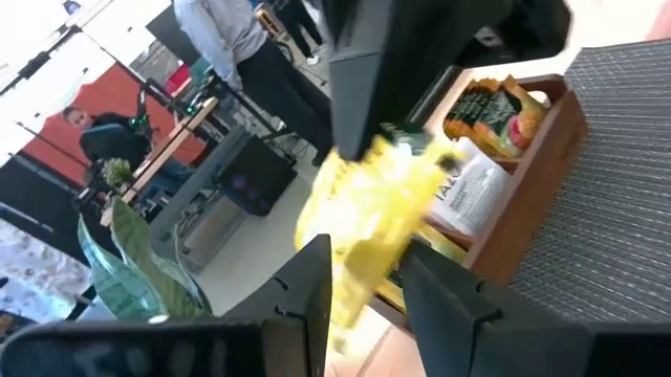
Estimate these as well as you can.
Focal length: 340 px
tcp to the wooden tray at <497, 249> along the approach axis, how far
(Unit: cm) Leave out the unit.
13.2

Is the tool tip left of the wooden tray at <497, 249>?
yes

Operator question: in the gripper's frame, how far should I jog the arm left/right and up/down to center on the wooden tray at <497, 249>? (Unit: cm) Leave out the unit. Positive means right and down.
11.1, 7.5

